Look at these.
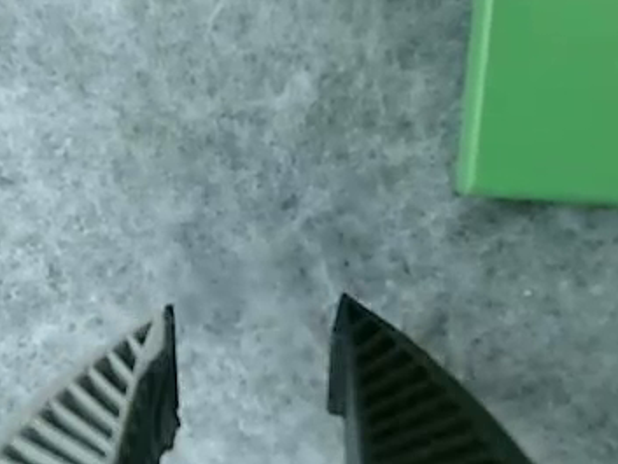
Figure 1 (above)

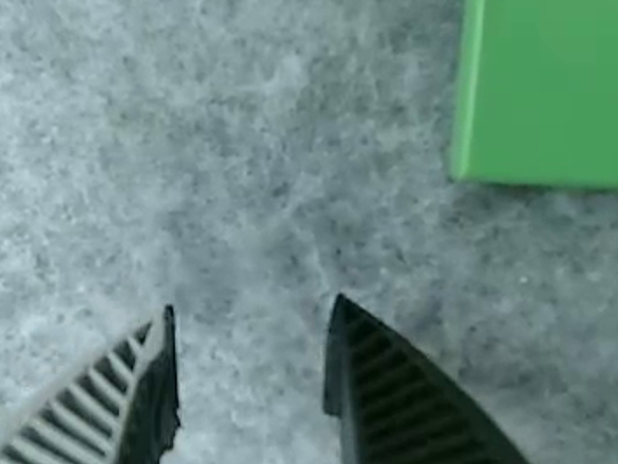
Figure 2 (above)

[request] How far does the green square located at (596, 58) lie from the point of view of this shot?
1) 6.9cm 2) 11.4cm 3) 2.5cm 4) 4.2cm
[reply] 2)
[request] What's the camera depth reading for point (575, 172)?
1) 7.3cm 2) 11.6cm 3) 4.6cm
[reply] 2)
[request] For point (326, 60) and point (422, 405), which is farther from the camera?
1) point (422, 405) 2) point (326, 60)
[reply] 2)
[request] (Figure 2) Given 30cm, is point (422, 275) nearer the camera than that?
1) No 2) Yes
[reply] 2)
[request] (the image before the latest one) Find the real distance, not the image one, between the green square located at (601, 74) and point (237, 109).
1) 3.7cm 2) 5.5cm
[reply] 2)
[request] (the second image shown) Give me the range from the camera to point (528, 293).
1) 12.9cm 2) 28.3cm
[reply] 1)
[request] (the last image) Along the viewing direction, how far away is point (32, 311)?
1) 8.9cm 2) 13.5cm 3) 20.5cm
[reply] 2)
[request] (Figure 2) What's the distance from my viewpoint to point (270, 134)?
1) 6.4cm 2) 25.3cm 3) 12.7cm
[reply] 3)
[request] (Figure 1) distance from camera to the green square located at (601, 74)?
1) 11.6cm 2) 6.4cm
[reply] 1)
